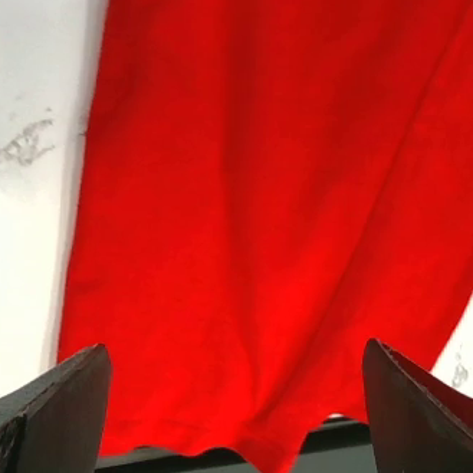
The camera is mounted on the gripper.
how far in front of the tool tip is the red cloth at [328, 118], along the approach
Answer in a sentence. Along where the gripper points, the separation between its tips and the red cloth at [328, 118] is 10.4 centimeters.
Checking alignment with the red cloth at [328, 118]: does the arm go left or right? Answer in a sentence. To reach the red cloth at [328, 118], the hand has to go right.
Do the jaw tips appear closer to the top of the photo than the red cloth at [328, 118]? No.
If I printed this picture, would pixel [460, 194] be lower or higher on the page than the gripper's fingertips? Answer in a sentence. Pixel [460, 194] is higher in the picture.
